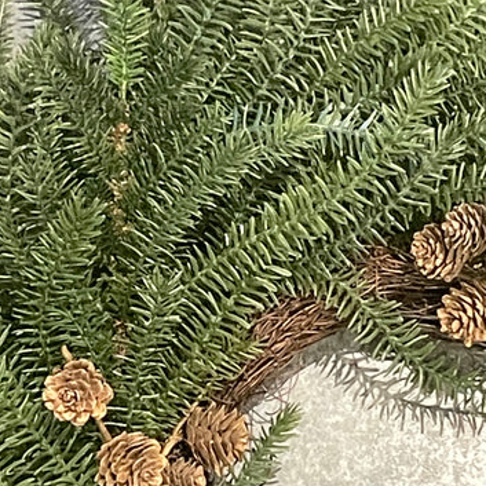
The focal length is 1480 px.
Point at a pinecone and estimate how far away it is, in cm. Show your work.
Location: (131, 467)
Edge pixels: (97, 475), (165, 459)
Apparent size = sqrt((165 - 97)^2 + (475 - 459)^2) = 70 px
Physical size: about 2.7 cm
Distance from the camera = focal length * physical size / apparent size = 1480 * 2.7 / 70 = 57.1 cm
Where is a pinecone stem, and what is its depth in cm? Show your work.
Location: (178, 431)
Edge pixels: (164, 455), (196, 401)
Apparent size = sqrt((196 - 164)^2 + (455 - 401)^2) = 63 px
Physical size: about 2.5 cm
Distance from the camera = focal length * physical size / apparent size = 1480 * 2.5 / 63 = 58.7 cm
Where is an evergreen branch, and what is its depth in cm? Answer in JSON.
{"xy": [123, 17], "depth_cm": 57.6}
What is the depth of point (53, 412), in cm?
57.2
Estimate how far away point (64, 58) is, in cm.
60.2
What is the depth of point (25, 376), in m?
0.573
